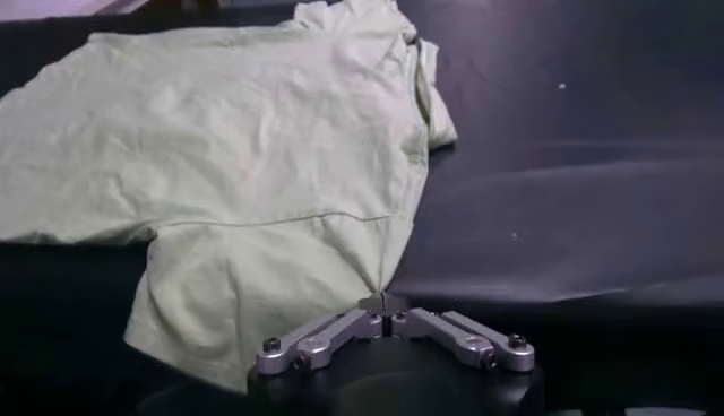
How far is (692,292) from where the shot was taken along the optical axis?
0.757 ft

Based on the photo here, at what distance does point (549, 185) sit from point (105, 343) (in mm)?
360

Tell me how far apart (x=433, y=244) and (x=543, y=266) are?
75 mm

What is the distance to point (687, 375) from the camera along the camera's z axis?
0.786ft

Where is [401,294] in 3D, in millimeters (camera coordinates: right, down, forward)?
(24, 53, 247)

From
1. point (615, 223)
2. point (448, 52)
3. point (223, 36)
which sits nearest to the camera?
point (615, 223)

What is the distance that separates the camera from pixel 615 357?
24.1cm

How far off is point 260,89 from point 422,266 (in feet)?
0.976

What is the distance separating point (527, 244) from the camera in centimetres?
26.4

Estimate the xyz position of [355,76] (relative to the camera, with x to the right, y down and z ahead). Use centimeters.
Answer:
(-1.0, -15.9, 42.9)

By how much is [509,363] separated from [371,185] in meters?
0.191

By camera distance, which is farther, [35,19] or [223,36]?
[35,19]

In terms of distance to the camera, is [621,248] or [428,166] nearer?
[621,248]

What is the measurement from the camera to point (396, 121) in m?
0.356

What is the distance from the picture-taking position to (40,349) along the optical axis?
0.913 feet

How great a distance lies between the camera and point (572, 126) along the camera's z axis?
349 millimetres

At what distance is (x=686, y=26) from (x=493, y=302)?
48.7 centimetres

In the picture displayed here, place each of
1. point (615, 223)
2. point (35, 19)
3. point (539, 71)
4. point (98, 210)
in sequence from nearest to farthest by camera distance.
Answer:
point (615, 223)
point (98, 210)
point (539, 71)
point (35, 19)

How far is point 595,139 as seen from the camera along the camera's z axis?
333 mm

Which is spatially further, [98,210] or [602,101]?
[602,101]

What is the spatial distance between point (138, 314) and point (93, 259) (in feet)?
0.270

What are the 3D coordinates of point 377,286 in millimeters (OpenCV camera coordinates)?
(9, 48, 247)

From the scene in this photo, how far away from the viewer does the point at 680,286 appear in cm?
23.4
